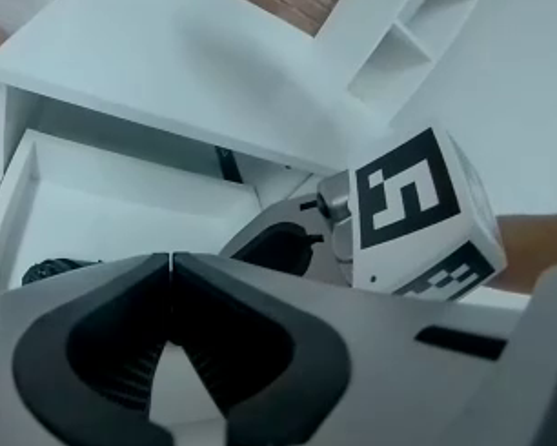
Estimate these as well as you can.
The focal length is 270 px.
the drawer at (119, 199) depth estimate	14 inches
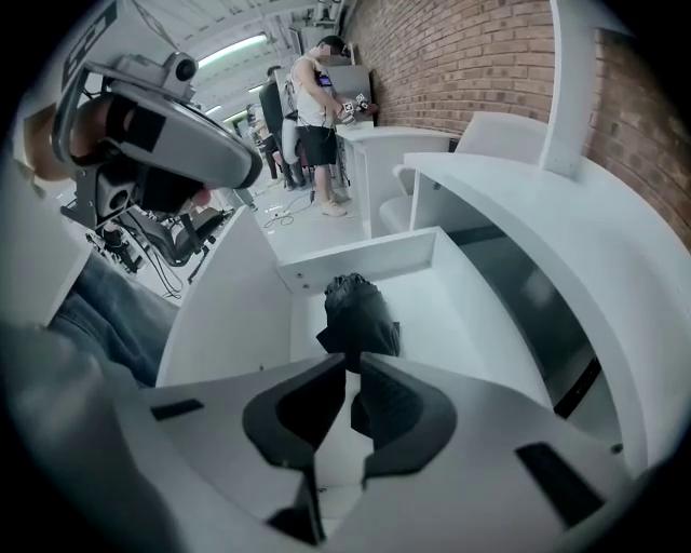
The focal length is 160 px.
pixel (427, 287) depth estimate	11 inches
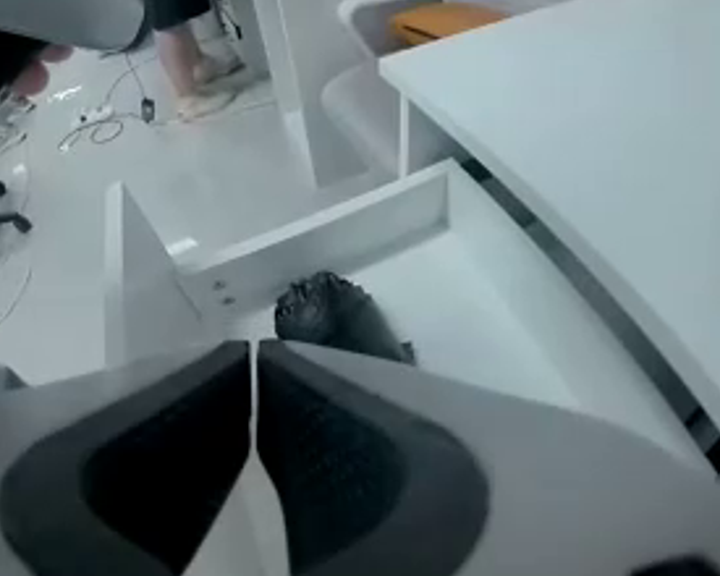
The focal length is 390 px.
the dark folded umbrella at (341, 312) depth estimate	13 inches
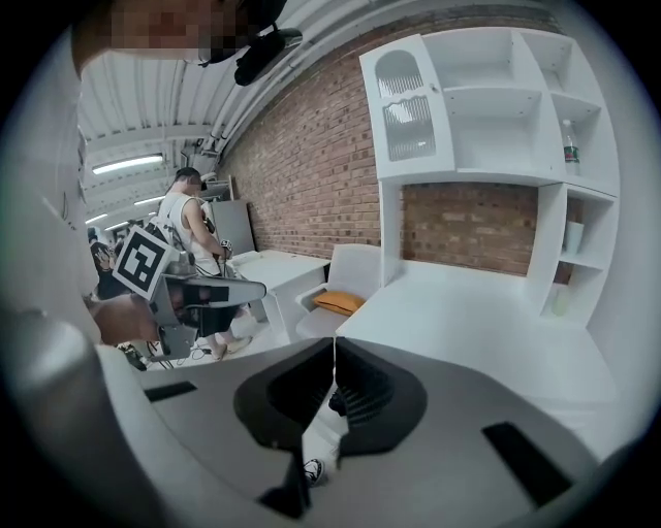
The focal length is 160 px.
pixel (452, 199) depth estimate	26 inches
